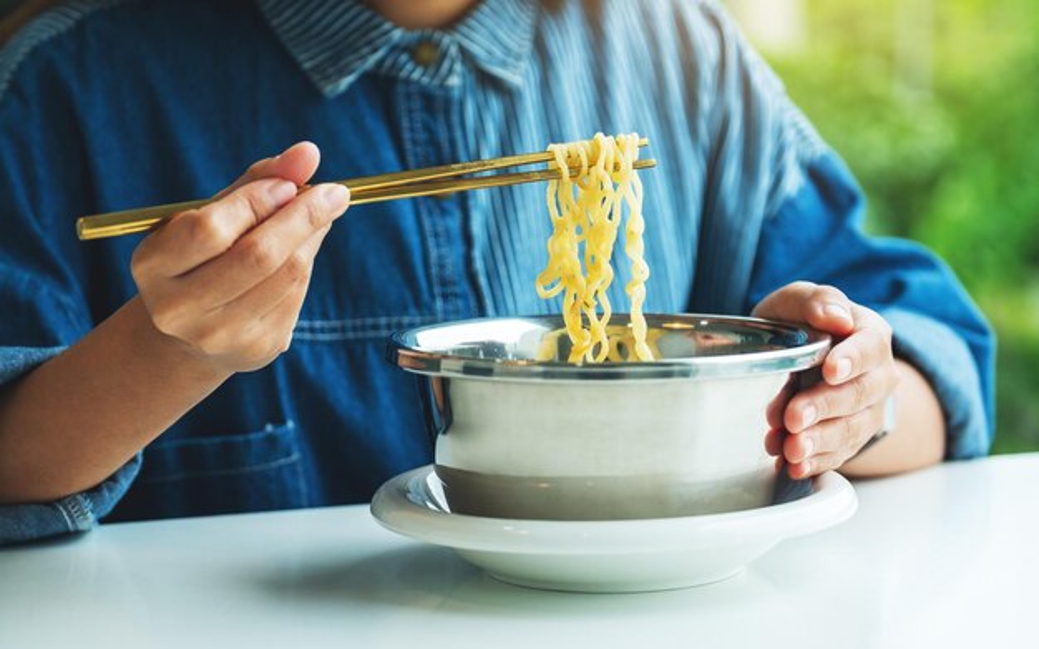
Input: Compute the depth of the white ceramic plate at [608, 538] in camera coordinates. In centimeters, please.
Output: 75.8 cm
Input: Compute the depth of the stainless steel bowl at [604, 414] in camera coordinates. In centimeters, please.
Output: 77.1 cm
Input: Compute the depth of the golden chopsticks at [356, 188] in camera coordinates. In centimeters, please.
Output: 83.7 cm
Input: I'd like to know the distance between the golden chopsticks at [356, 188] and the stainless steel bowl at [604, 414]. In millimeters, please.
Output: 148 mm
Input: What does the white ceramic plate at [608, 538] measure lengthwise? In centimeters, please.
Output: 17.9 cm
